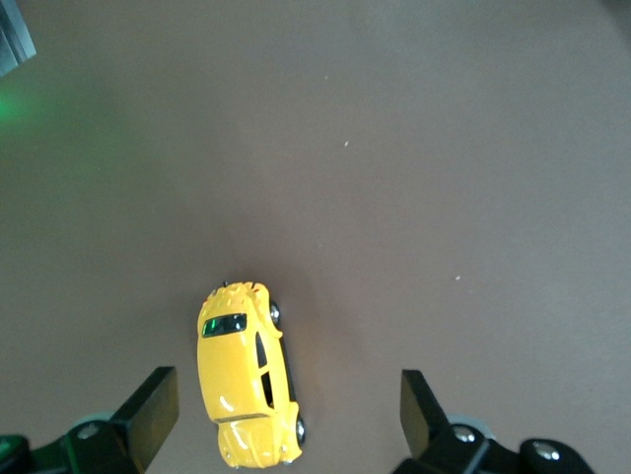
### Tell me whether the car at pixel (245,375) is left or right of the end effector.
Left, that's it.

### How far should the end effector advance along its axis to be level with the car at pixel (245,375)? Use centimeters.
Around 3.5 centimeters to go.

